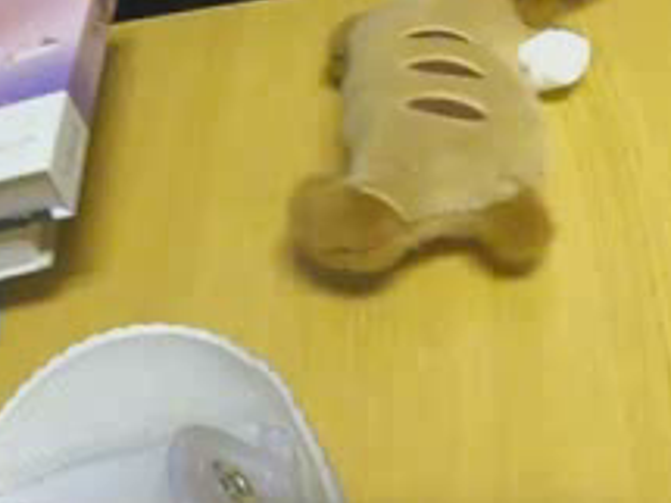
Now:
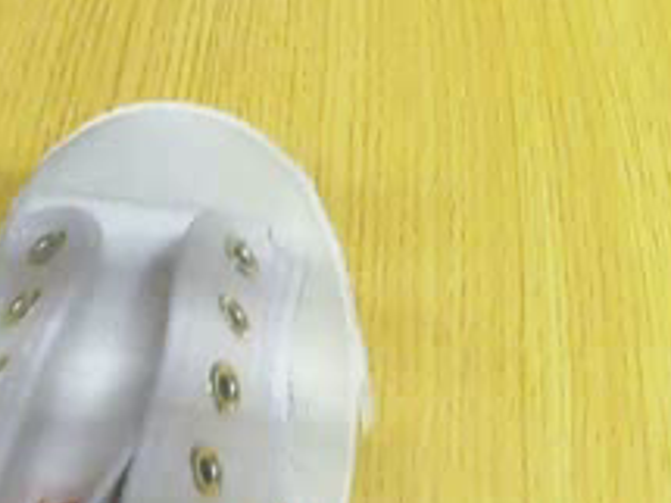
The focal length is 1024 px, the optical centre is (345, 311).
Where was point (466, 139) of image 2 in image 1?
out of view
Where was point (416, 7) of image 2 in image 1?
out of view
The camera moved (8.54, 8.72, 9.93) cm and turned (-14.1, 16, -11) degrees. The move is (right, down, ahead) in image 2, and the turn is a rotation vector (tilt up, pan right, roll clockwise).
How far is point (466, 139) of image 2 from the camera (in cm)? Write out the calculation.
Match in image 1: out of view, so can't triangulate
Depth by eye ~ 29.3 cm
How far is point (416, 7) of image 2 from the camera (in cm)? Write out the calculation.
Match in image 1: out of view, so can't triangulate
Depth by eye ~ 31.8 cm
